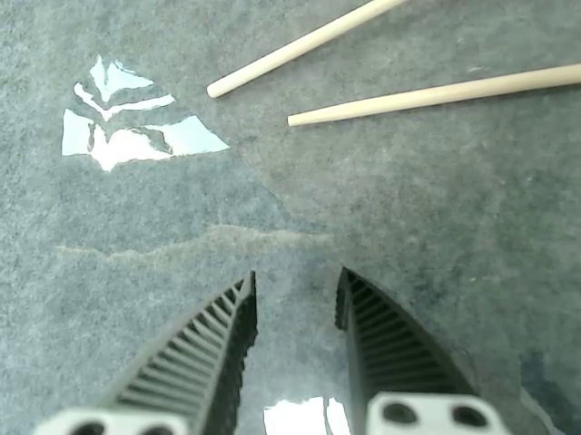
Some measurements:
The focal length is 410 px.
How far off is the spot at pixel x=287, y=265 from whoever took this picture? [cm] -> 15.1 cm
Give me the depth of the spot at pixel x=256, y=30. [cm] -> 17.4 cm
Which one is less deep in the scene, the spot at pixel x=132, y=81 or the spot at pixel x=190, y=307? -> the spot at pixel x=190, y=307
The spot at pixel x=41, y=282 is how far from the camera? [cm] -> 18.6 cm
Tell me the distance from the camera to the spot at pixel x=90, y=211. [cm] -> 18.4 cm
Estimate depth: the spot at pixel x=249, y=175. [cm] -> 16.3 cm
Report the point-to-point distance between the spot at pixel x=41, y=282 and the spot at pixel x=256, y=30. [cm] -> 14.7 cm
